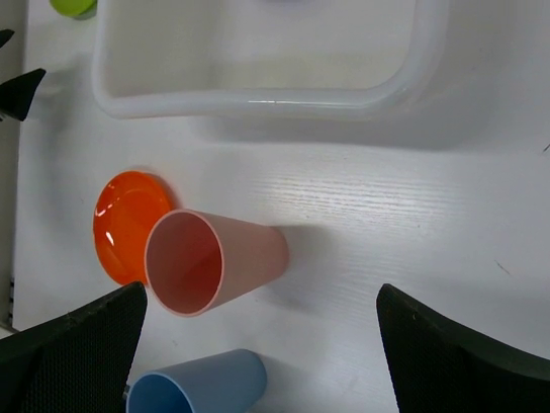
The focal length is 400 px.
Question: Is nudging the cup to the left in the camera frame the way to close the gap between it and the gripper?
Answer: no

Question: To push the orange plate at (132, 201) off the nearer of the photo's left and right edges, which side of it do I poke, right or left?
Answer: right

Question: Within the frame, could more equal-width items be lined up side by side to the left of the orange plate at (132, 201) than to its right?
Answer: no

